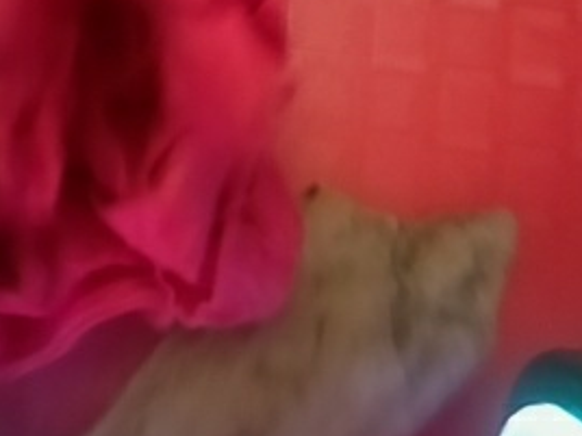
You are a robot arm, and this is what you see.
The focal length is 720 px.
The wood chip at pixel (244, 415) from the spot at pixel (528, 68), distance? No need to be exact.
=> Around 2 inches, point to point.
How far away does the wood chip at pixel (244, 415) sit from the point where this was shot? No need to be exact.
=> Somewhere near 3 inches.
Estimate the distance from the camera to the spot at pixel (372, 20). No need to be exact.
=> The camera is 3 inches from the spot at pixel (372, 20).
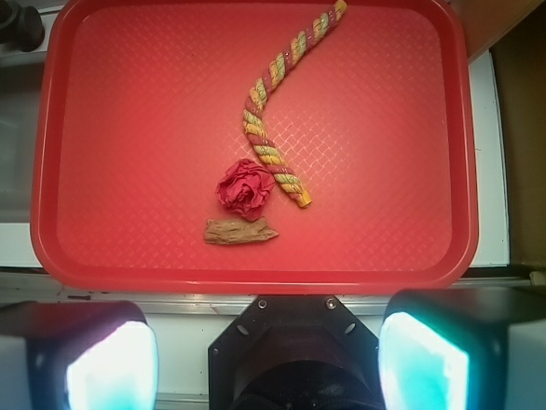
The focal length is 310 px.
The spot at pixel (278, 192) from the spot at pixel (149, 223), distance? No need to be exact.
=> Around 5 inches, point to point.
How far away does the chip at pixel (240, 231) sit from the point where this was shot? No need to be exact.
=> Somewhere near 11 inches.
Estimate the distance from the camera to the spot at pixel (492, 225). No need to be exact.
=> The camera is 11 inches from the spot at pixel (492, 225).
